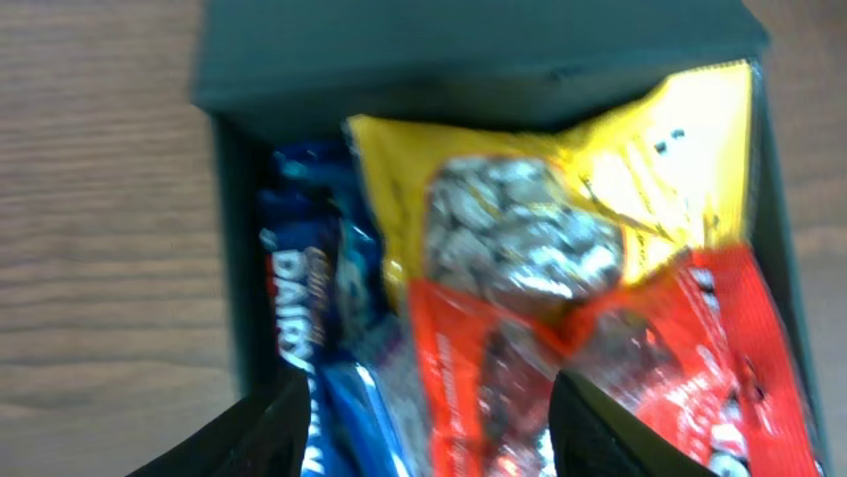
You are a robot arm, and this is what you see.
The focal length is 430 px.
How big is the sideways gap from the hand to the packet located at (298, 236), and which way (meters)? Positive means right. -0.04
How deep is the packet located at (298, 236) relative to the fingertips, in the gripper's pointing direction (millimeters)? 66
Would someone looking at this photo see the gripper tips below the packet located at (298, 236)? yes
